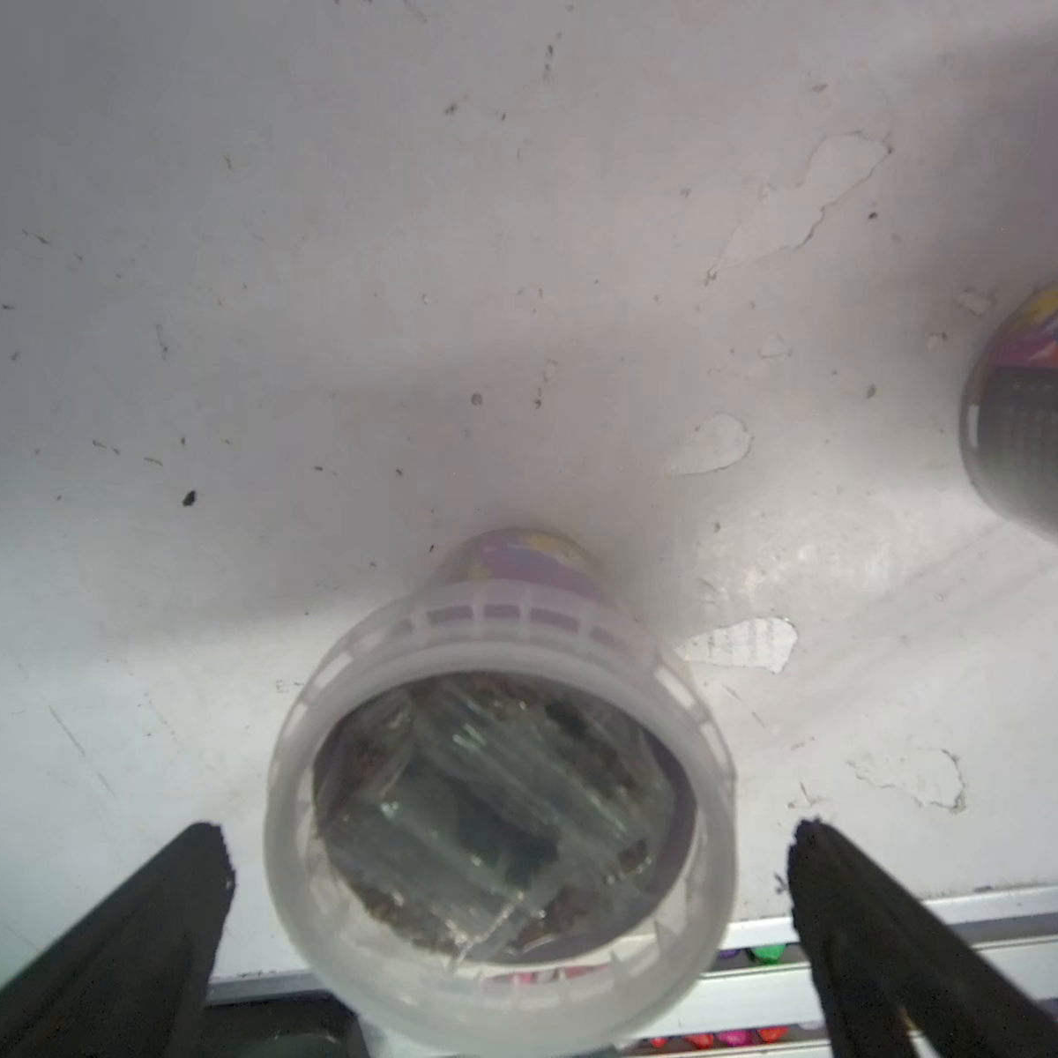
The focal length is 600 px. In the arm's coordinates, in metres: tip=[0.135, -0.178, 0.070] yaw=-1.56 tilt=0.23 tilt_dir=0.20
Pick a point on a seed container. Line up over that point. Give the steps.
Seed container: pixel (500, 805)
Spot straight below the gripper: (516, 857)
Offset right in the image ≈ -0.002 m
Offset up in the image ≈ 0.013 m
Image right, in the arm's axes = (cos(yaw), sin(yaw)) = (cos(-1.56), sin(-1.56)) = (0.011, -1.000)
Image up, in the arm's axes = (-sin(yaw), cos(yaw)) = (1.000, 0.011)
Move = offset right × image right + offset up × image up = -0.002 × (0.011, -1.000) + 0.013 × (1.000, 0.011) = (0.013, 0.002) m
Target = tip + move = (0.135, -0.178) + (0.013, 0.002) = (0.148, -0.176) m
Distance to move = √(0.013² + 0.002²) = 0.013 m
Lined up before the move (within 0.02 m)? 0.013 < 0.02, so yes
